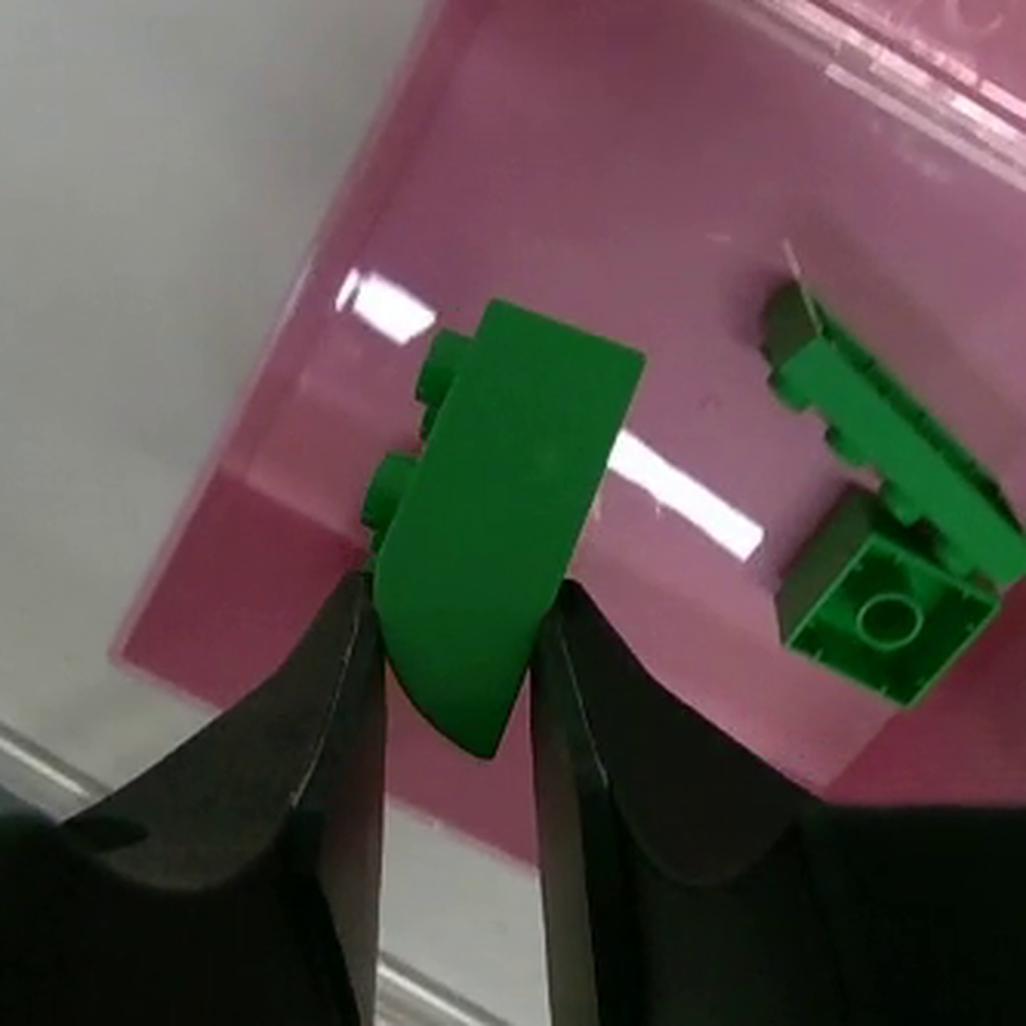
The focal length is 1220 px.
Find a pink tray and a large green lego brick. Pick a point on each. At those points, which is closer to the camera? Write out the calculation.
Pink tray: pixel (605, 149), depth ~ 23.6 cm
Large green lego brick: pixel (476, 519), depth ~ 12.7 cm
Depths: 12.7 < 23.6
Closer to the camera: large green lego brick
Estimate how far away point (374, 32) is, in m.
0.235
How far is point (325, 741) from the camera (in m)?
0.093
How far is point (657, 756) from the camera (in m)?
0.088
